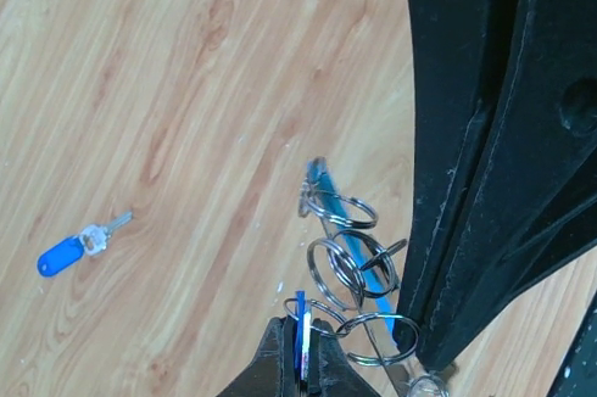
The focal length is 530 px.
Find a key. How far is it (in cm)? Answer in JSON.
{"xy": [87, 244], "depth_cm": 45.8}
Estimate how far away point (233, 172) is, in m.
0.44
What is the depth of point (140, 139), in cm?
46.0
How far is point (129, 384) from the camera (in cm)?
44.0
